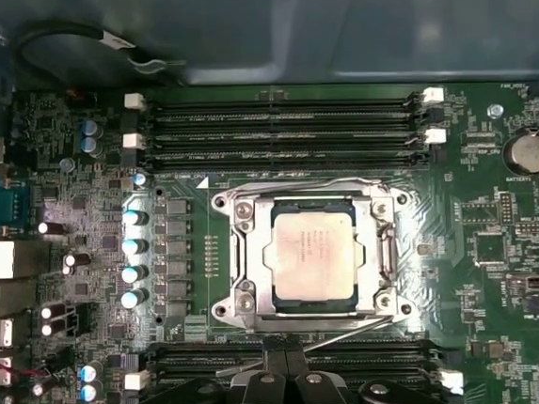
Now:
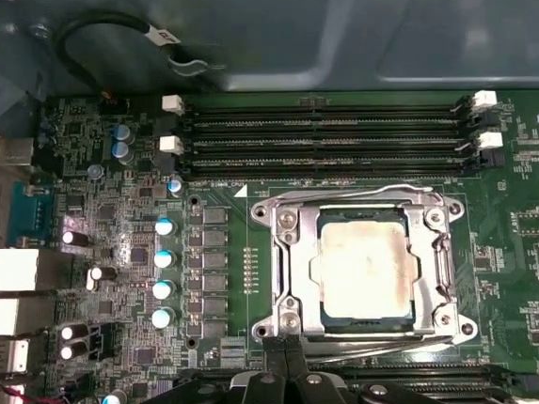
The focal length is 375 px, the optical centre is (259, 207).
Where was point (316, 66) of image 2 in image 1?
[272, 61]
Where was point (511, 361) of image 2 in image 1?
[443, 337]
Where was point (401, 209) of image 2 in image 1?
[350, 201]
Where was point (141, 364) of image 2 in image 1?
[115, 338]
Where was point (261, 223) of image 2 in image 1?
[221, 212]
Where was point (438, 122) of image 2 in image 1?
[391, 116]
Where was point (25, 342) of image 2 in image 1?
[9, 321]
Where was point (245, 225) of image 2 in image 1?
[207, 215]
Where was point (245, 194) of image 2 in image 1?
[206, 186]
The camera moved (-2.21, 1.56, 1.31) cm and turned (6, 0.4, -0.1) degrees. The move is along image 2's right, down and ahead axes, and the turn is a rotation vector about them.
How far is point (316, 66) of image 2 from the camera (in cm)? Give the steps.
Same point in image 1: (272, 61)
Lens distortion: small
With the camera's turn undone = (272, 61) rotated by (-6, -0.4, 0.1) degrees = (269, 105)
Parallax in x = 269 - 316 = -47 px
Pixels from centre = 269 - 259 = 10 px
Depth = (focal length × move right - pixels from centre × move ahead) / parallax = (375 × (-2.21) - 10 × 1.31) / (-47) = (-828.75 - 13.1) / (-47) = -841.85 / (-47) = 17.9 cm
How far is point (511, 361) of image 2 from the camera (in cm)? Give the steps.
Same point in image 1: (443, 337)
Lens distortion: small
With the camera's turn undone = (443, 337) rotated by (-6, -0.4, 0.1) degrees = (447, 383)
Parallax in x = 447 - 511 = -64 px
Pixels from centre = 447 - 259 = 188 px
Depth = (focal length × move right - pixels from centre × move ahead) / parallax = (375 × (-2.21) - 188 × 1.31) / (-64) = (-828.75 - 246.28) / (-64) = -1075.03 / (-64) = 16.8 cm
